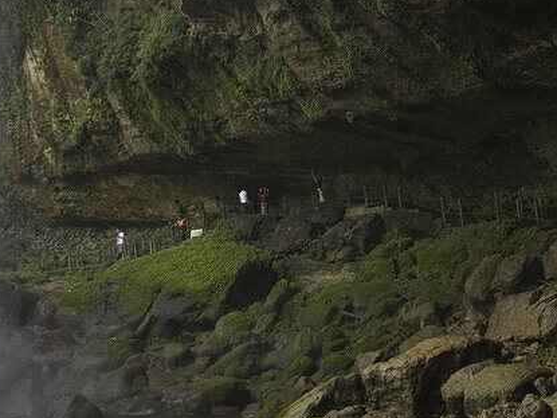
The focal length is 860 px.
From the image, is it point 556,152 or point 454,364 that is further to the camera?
point 556,152

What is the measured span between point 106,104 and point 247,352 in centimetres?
925

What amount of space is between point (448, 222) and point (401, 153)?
2252 mm

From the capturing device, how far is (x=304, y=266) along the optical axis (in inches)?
965

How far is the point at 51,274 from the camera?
3036 cm

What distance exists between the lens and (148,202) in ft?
97.1

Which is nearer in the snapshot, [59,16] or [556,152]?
[556,152]

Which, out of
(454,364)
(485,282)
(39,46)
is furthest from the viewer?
(39,46)

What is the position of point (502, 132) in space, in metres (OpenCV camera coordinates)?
(5.50, -1.87, 20.56)

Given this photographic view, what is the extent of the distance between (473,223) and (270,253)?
6215mm

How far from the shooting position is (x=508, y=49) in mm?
16708

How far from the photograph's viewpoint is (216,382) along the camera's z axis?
18.8 metres

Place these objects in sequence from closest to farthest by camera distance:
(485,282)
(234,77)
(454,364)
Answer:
(454,364), (485,282), (234,77)

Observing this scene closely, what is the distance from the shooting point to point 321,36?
1898 centimetres

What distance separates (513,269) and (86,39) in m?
14.2

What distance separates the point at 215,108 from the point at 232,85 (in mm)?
1301

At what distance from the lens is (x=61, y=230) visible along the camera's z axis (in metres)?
31.9

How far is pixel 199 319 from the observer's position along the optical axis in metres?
23.6

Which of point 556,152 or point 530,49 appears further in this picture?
point 556,152

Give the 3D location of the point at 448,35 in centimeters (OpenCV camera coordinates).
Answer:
(348, -354, 1708)

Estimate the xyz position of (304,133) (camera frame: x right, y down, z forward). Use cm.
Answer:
(69, -197, 2234)

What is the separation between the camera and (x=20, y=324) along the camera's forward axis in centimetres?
2622

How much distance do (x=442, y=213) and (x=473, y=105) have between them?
4.93m
